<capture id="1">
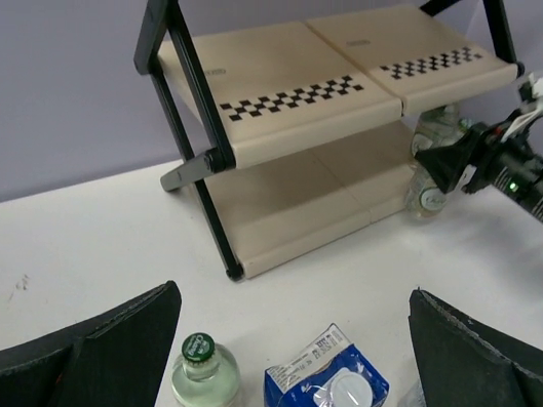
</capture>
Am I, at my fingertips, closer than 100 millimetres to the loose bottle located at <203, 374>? no
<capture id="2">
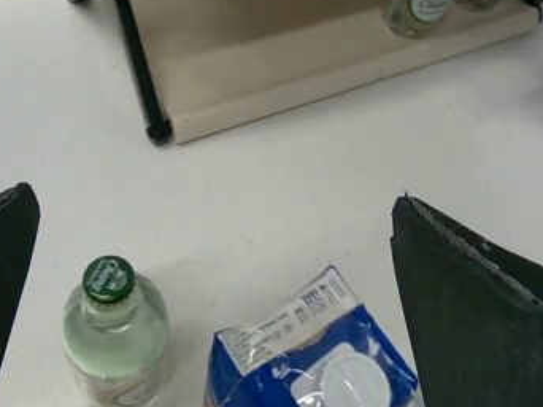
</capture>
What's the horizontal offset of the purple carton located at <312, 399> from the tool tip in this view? 34 millimetres right
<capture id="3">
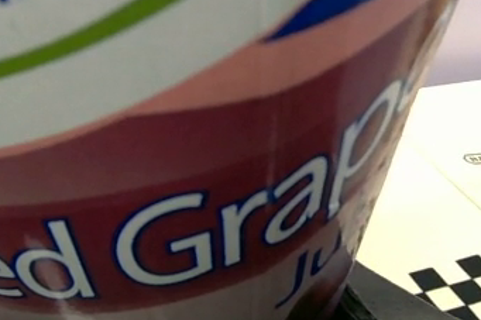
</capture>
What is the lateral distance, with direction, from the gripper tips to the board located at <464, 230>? 131 millimetres right
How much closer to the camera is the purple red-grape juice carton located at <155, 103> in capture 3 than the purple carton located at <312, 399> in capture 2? 187 millimetres
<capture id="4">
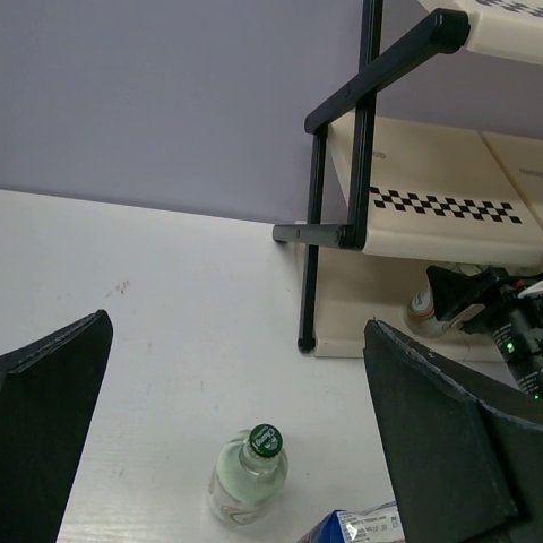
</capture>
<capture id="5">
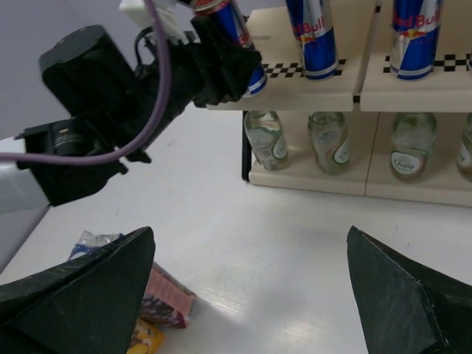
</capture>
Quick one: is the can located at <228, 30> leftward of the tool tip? yes
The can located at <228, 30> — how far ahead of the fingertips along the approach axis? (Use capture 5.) about 323 millimetres
